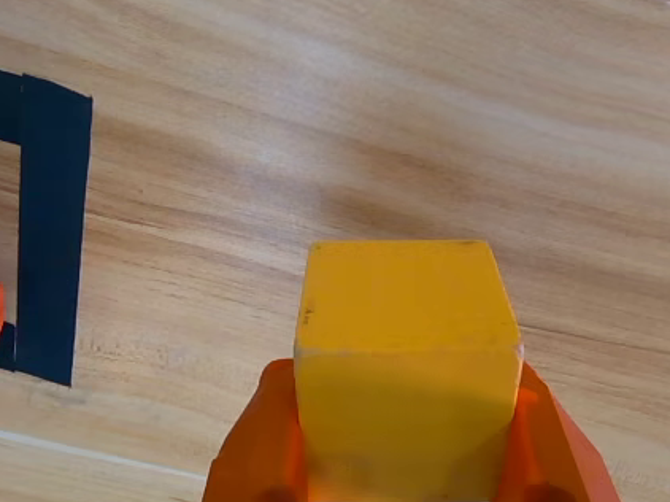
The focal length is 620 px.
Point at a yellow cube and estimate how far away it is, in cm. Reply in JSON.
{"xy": [408, 348], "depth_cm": 10.8}
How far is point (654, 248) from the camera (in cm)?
19.7
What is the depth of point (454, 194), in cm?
19.0
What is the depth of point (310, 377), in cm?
11.1
